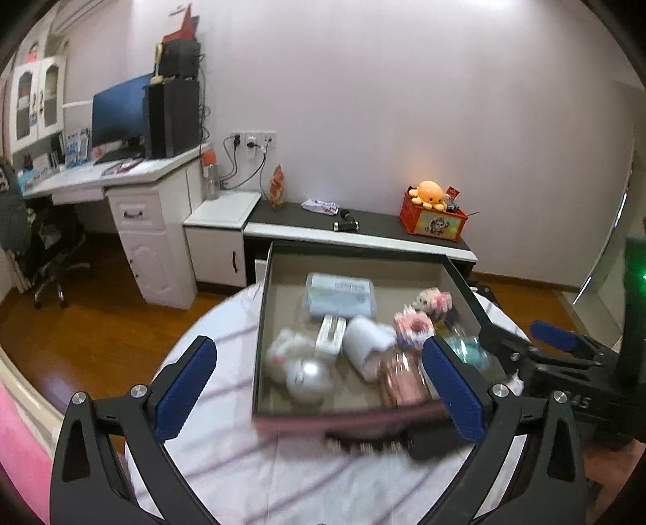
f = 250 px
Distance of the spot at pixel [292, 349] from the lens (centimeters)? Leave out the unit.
21.9
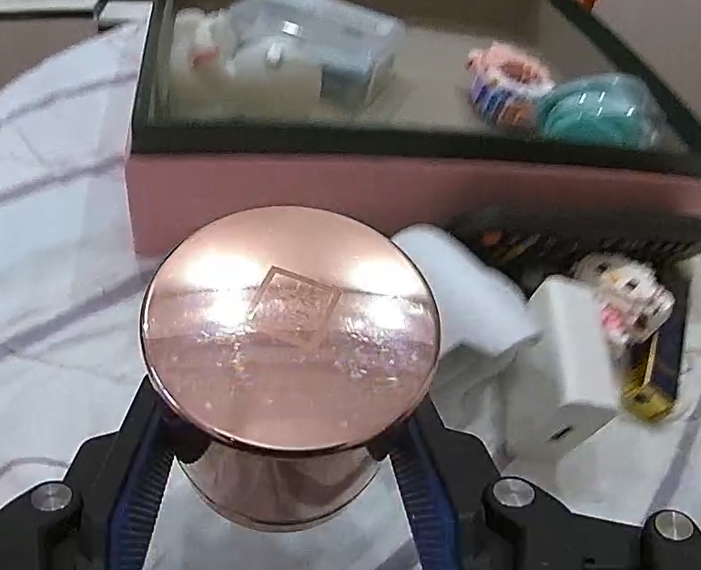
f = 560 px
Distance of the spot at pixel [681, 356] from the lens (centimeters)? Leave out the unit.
20.6
